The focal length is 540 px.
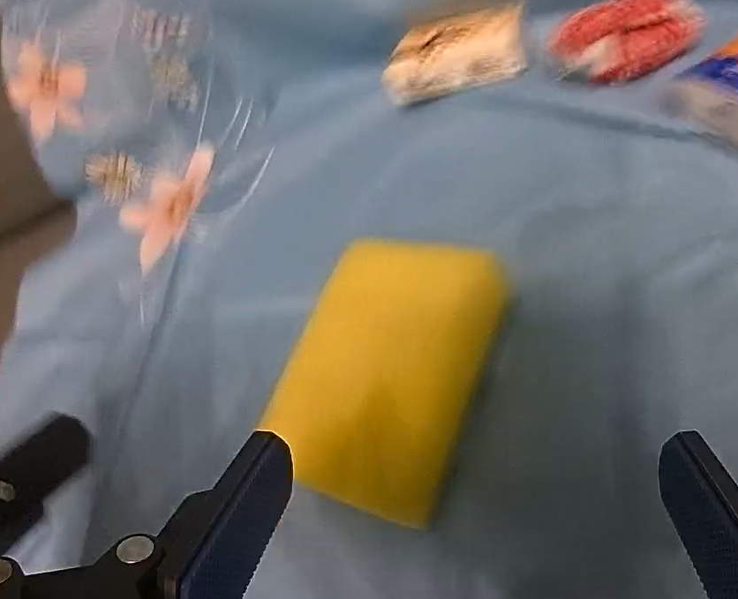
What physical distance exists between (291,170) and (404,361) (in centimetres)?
18.6

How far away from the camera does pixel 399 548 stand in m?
0.16

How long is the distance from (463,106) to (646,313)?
158mm

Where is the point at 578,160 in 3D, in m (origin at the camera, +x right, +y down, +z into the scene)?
(0.084, -0.058, 0.206)

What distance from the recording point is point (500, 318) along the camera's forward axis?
0.19 metres

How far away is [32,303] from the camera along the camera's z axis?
1.303 feet

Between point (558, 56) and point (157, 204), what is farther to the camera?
point (157, 204)

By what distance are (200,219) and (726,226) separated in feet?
0.94

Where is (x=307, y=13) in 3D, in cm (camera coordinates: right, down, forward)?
(-4.5, -17.4, 30.2)

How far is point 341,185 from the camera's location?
281mm

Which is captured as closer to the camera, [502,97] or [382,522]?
[382,522]

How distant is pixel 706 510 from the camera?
3.09 inches

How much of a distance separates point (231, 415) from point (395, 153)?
0.496ft

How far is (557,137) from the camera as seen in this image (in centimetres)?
22.0

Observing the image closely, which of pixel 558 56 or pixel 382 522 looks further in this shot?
pixel 558 56

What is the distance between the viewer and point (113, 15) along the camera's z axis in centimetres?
34.7

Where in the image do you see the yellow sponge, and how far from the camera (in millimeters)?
(385, 376), 165 millimeters

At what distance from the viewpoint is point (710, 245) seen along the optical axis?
155 mm
